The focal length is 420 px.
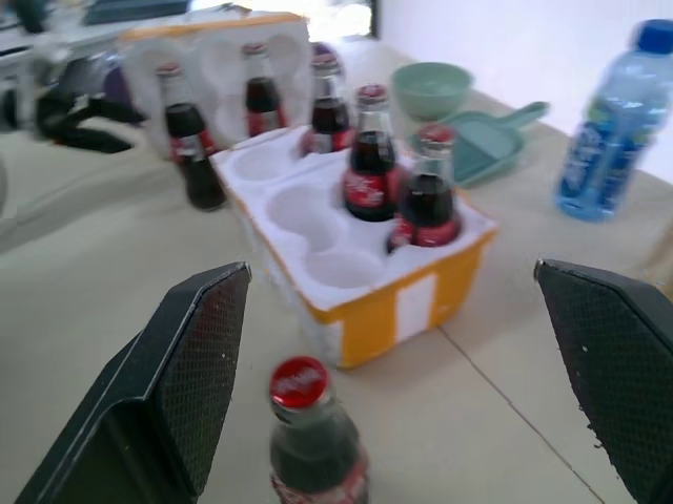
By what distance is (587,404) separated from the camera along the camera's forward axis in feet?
0.263

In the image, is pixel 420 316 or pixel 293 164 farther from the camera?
pixel 293 164

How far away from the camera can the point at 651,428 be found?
0.063 m

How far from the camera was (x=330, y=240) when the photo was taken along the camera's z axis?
1.228ft

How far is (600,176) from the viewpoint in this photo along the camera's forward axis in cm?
44.4

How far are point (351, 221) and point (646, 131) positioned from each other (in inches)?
12.12

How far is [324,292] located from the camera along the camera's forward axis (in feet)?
0.990

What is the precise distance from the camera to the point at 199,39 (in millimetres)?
519

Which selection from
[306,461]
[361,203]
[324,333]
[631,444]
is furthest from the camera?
[361,203]

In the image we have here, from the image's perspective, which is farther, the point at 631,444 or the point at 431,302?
the point at 431,302

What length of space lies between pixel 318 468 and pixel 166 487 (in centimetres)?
14.7

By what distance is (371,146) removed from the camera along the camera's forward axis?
35.6 centimetres

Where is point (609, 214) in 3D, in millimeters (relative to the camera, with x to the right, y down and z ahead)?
(324, -42, 481)

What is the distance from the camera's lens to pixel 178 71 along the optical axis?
1.537ft

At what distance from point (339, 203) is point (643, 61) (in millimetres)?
309

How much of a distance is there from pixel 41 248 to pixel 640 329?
22.97 inches

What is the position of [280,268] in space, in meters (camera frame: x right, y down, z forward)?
(-0.043, 0.015, 0.348)

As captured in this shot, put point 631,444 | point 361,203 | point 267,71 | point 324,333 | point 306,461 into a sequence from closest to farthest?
1. point 631,444
2. point 306,461
3. point 324,333
4. point 361,203
5. point 267,71

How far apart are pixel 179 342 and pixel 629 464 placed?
7.6 cm

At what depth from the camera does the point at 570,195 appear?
0.471m

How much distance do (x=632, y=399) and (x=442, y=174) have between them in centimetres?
25.1

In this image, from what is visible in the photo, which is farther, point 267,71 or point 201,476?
point 267,71

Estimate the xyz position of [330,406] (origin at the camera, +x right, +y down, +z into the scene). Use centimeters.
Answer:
(-0.1, 6.7, 17.6)
